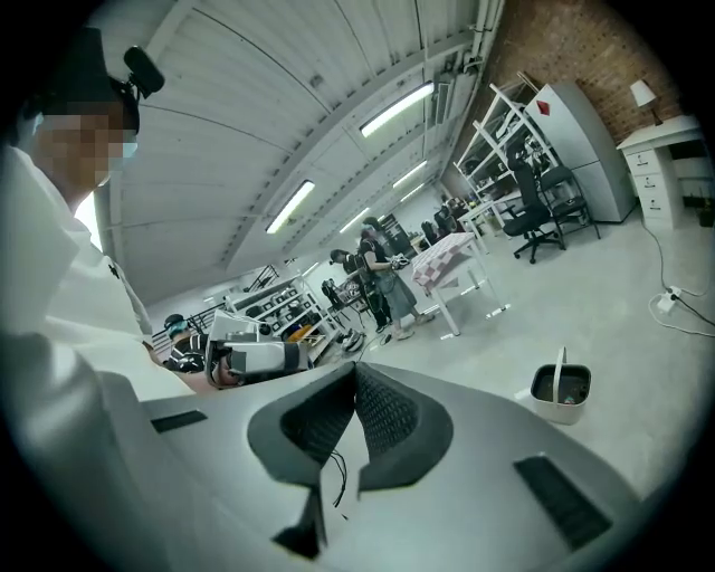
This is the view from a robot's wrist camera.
Looking at the surface at [515, 276] and the surface at [325, 341], the one further back is the surface at [325, 341].
The distance between the lens and the surface at [289, 211] is 242 centimeters.
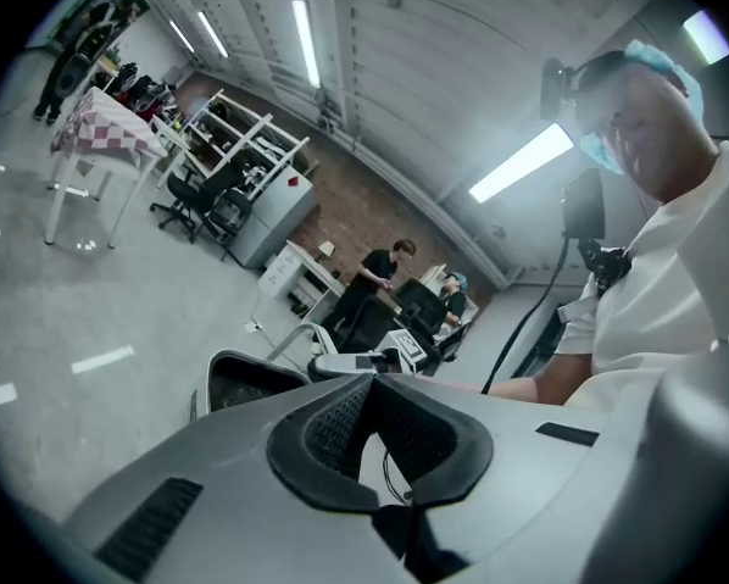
The distance between the lens and the surface at [468, 193] is 207 centimeters.
